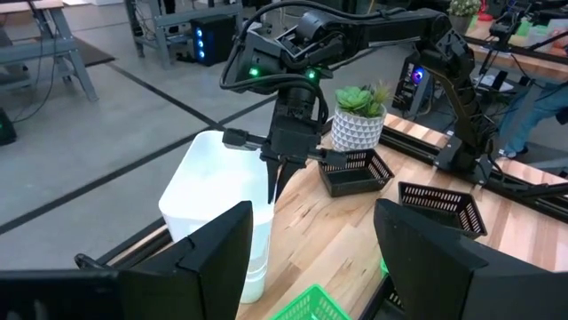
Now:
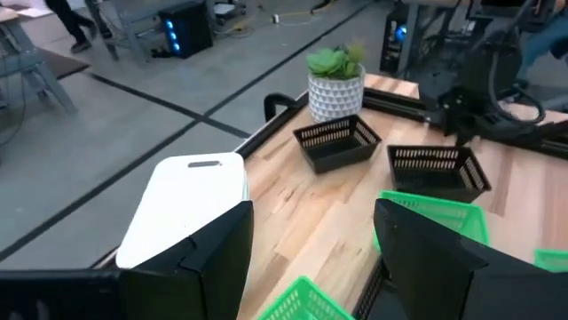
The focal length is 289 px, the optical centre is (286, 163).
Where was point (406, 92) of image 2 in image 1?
[419, 135]
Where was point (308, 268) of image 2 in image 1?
[318, 279]
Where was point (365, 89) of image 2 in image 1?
[383, 127]
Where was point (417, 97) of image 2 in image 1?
[428, 141]
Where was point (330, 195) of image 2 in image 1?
[343, 217]
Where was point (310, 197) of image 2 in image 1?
[324, 217]
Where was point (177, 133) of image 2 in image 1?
[189, 136]
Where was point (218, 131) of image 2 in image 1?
hidden
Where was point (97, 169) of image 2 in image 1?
[108, 158]
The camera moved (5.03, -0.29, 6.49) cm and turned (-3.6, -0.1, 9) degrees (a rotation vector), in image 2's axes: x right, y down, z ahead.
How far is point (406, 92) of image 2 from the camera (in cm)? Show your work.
In image 1: (419, 135)
Lens distortion: small
With the camera's turn undone = (419, 135) rotated by (3.6, 0.1, -9) degrees = (413, 96)
Disparity in x = 413 - 406 = 7 px, too small to triangulate
Estimated depth ≈ 80.2 cm
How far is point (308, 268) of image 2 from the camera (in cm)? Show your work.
In image 1: (318, 279)
Lens distortion: small
With the camera's turn undone = (318, 279) rotated by (3.6, 0.1, -9) degrees = (334, 252)
Disparity in x = 334 - 308 = 26 px
Pixels from centre = 334 - 286 = 48 px
Depth = (focal length · move right - pixels from centre · move ahead) / disparity = (289 · 5.03 - 48 · 6.49) / 26 = (1453.67 - 311.52) / 26 = 1142.15 / 26 = 43.9 cm
